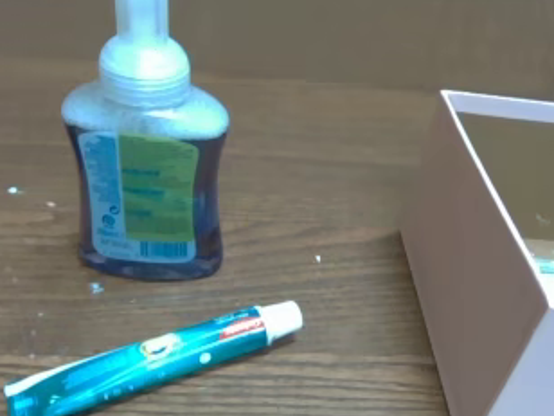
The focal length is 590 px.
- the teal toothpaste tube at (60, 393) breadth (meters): 0.022
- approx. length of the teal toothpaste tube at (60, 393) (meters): 0.145
